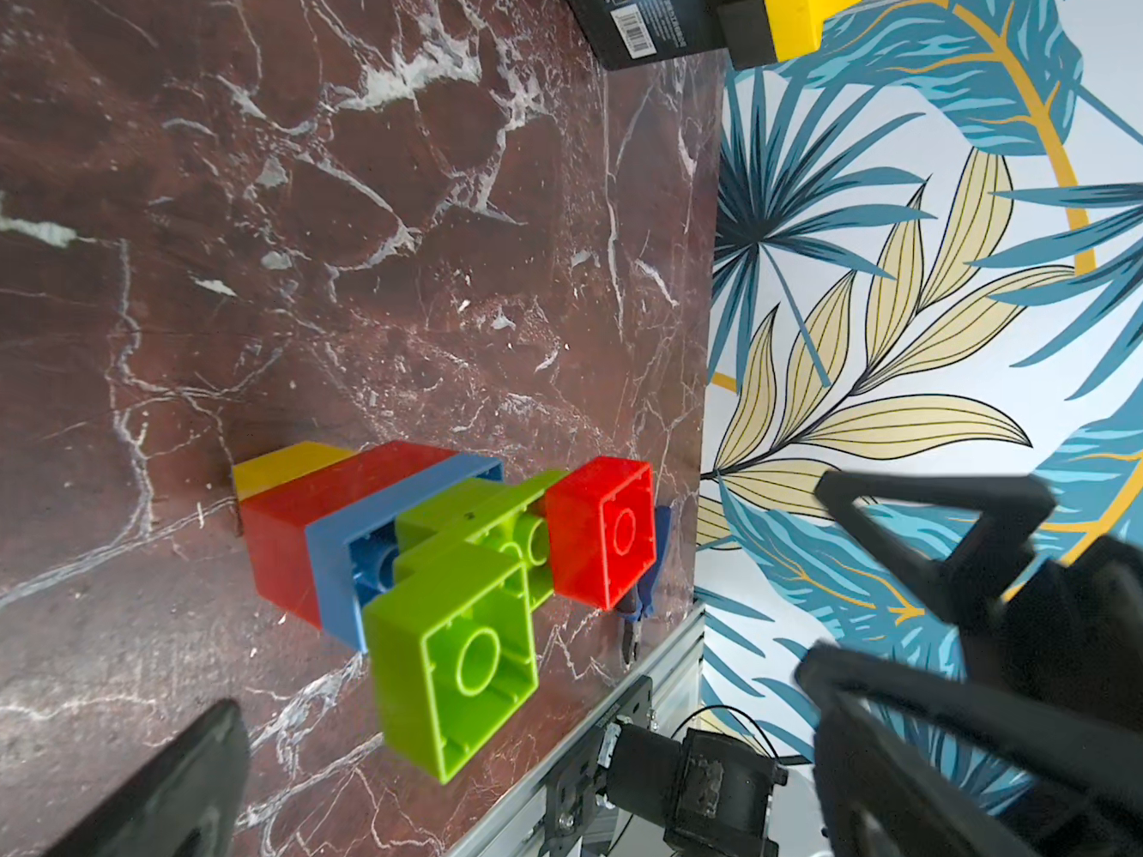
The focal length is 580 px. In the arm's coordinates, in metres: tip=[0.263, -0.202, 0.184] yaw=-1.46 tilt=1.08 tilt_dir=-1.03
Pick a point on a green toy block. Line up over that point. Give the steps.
Green toy block: at (422, 558)
Going straight down, the gripper lands at: (395, 667)
Gap right in the picture ≈ 0.025 m
Gap up in the picture ≈ 0.009 m
Picture right, in the arm's axes = (cos(yaw), sin(yaw)) = (cos(-1.46), sin(-1.46)) = (0.111, -0.994)
Picture up, in the arm's axes = (-sin(yaw), cos(yaw)) = (0.994, 0.111)
Move = gap right × picture right + gap up × picture up = 0.025 × (0.111, -0.994) + 0.009 × (0.994, 0.111) = (0.012, -0.024) m
Goal = tip + move = (0.263, -0.202) + (0.012, -0.024) = (0.275, -0.226) m
Distance to move = √(0.012² + (-0.024)²) = 0.027 m
Already lined up (within 0.02 m)? 0.027 ≥ 0.02, so no
